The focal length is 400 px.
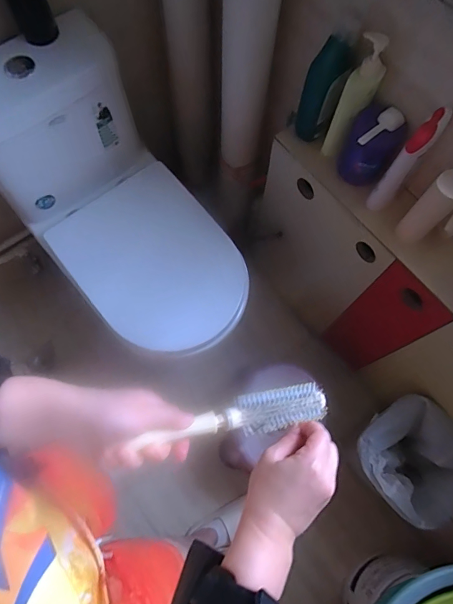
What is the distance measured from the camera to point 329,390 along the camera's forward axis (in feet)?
4.07

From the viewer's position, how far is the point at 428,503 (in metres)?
0.91

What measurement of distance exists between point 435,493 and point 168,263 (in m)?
0.81

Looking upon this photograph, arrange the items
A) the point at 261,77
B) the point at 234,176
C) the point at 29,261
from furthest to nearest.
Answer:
the point at 29,261 > the point at 234,176 > the point at 261,77

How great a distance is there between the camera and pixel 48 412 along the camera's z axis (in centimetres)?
32.6

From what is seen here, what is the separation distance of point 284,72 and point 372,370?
80.6 cm

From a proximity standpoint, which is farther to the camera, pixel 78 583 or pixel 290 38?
pixel 290 38

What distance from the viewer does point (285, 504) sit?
33.5cm

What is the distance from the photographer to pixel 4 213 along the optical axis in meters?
1.08

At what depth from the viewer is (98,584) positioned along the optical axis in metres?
0.38

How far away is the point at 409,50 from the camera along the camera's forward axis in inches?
24.62

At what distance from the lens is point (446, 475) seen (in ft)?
3.06

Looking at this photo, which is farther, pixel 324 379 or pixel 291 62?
pixel 324 379

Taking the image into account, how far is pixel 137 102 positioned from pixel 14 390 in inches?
42.14

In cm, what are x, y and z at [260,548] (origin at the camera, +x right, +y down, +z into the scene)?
(2.7, 19.6, 31.8)

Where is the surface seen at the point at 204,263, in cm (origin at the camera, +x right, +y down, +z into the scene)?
(-5.0, -8.9, 93.3)

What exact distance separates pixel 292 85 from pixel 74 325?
3.043 ft

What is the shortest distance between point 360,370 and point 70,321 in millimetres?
906

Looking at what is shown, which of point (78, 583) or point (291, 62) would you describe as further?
point (291, 62)

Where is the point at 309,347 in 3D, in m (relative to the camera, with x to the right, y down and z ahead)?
(0.261, 0.143, 1.269)

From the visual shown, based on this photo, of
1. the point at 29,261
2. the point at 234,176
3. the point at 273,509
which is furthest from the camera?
the point at 29,261

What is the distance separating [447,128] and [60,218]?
84.4 cm

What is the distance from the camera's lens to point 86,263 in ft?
3.11
